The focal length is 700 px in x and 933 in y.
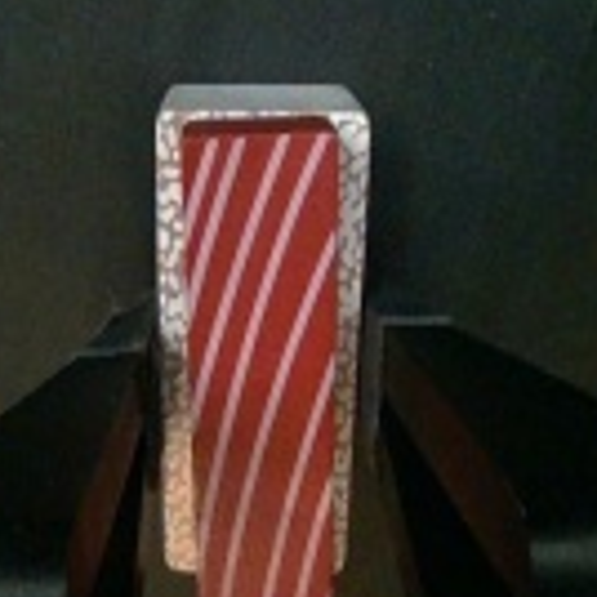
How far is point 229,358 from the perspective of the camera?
119 mm

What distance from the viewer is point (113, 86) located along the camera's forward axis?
14.1 centimetres

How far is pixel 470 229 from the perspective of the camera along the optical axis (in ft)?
0.494

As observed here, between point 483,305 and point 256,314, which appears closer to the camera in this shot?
point 256,314

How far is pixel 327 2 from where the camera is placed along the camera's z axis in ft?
0.452

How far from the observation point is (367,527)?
0.169 metres

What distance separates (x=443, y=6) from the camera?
13.8 cm

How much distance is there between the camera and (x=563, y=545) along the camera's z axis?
7.6 cm

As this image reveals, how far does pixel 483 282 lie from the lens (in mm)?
153

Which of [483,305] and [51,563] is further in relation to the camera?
[483,305]

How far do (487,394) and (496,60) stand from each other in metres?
0.064

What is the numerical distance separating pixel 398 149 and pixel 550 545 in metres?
0.082

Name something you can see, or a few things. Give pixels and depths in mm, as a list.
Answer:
- salmon sushi (269, 385): 120 mm

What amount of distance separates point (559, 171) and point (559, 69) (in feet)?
0.051

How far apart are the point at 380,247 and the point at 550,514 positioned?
79 millimetres

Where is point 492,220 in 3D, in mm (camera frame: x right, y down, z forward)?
(40, -12, 150)

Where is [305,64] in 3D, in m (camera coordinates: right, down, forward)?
(0.001, -0.036, 0.141)

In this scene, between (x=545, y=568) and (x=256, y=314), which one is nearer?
(x=545, y=568)
